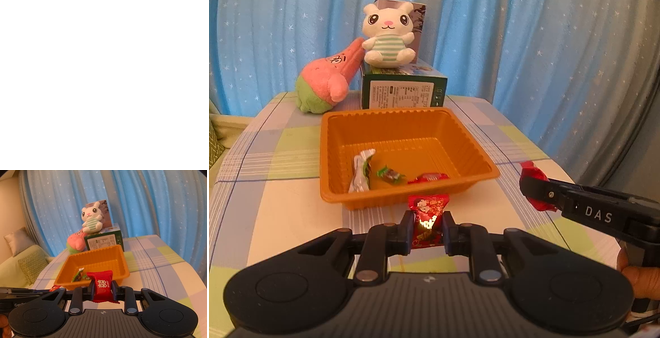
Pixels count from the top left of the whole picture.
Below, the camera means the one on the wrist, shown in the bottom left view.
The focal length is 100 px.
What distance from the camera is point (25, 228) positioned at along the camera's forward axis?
1221mm

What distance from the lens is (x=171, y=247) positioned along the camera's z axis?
71.5 centimetres

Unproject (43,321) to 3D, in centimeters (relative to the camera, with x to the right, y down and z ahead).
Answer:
(-3.5, 3.7, 4.0)

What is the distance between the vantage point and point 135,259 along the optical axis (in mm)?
445

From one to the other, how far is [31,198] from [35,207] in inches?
8.48

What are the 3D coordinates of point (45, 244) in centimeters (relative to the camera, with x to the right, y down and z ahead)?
(-90.4, -23.5, 130.6)

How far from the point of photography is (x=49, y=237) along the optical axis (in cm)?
122.2

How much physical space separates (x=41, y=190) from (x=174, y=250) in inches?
65.56

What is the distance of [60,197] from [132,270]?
0.956 metres

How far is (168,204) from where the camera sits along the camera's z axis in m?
0.538

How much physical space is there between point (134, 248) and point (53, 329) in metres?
0.544

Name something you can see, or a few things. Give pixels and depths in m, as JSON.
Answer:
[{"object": "pink-green plush", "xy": [75, 243], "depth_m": 0.588}, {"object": "white bunny plush", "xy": [92, 219], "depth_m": 0.497}, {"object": "green-brown candy", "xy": [77, 276], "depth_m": 0.392}, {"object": "green box", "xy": [103, 242], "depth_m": 0.515}, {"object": "orange plastic tray", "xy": [124, 260], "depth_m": 0.342}]

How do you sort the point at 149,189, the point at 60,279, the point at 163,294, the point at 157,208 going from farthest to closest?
the point at 157,208
the point at 149,189
the point at 60,279
the point at 163,294

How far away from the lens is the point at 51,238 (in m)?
1.221

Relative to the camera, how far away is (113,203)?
627 millimetres

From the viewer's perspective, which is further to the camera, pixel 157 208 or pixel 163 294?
pixel 157 208

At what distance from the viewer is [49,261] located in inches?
48.94

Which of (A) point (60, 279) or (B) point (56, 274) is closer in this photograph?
(A) point (60, 279)
